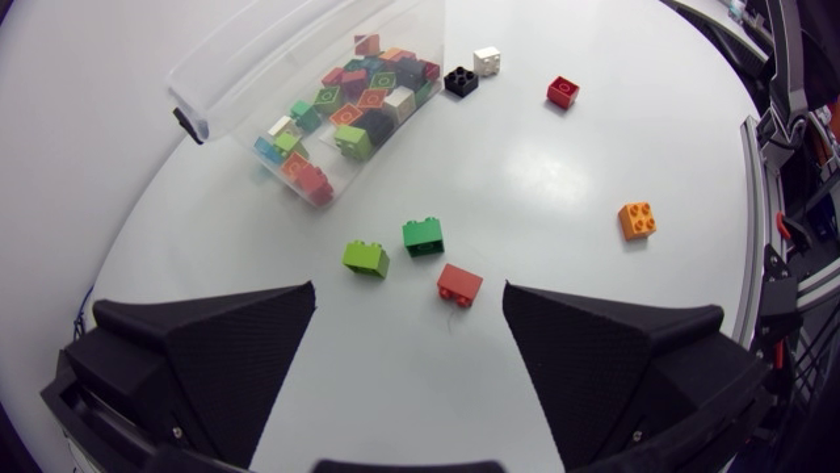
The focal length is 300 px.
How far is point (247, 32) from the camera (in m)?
0.251
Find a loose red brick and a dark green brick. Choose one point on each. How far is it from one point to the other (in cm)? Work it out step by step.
Loose red brick: pixel (458, 284), depth ≈ 22.2 cm
Dark green brick: pixel (423, 235), depth ≈ 24.4 cm
Difference across the image ≈ 4.5 cm
Depth difference = 24.4 - 22.2 = 2.2 cm
Straight-line distance = sqrt(difference across the image^2 + depth difference^2) = sqrt(4.5^2 + 2.2^2) = 5.0 cm
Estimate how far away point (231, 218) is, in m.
0.330
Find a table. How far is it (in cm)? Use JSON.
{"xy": [544, 255], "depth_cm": 24.9}
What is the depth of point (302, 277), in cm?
27.9
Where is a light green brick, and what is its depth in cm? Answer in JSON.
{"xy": [365, 258], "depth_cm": 24.4}
